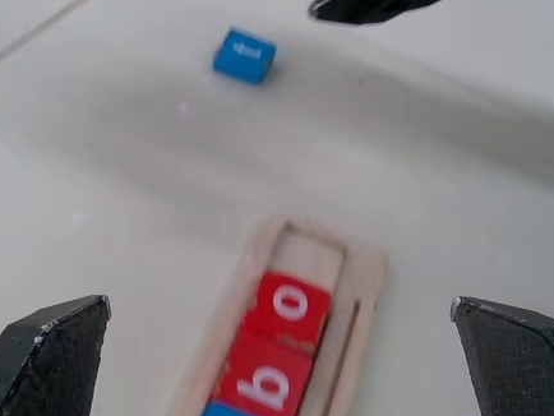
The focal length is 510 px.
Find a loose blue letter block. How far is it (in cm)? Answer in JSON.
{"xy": [245, 55], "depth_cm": 27.4}
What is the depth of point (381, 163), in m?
0.27
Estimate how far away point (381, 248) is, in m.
0.24
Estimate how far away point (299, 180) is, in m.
0.26
